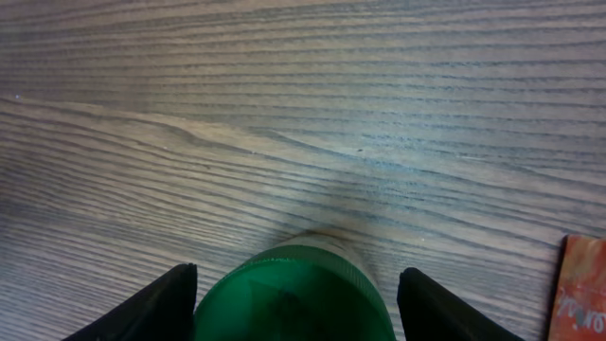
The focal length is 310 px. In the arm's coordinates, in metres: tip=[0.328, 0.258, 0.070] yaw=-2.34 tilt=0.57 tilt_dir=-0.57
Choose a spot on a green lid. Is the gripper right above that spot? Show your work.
Green lid: pixel (294, 298)
Where the gripper would land: (299, 281)
Offset right in the picture ≈ 0.000 m
Offset up in the picture ≈ -0.001 m
Picture right, in the arm's axes = (cos(yaw), sin(yaw)) = (cos(-2.34), sin(-2.34)) = (-0.696, -0.718)
Picture up, in the arm's axes = (-sin(yaw), cos(yaw)) = (0.718, -0.696)
Move = offset right × picture right + offset up × picture up = 0.000 × (-0.696, -0.718) + (-0.001) × (0.718, -0.696) = (-0.001, 0.001) m
Target = tip + move = (0.328, 0.258) + (-0.001, 0.001) = (0.327, 0.259) m
Length of the move = √((-0.001)² + 0.001²) = 0.001 m
Lined up (within 0.02 m)? 0.001 < 0.02, so yes
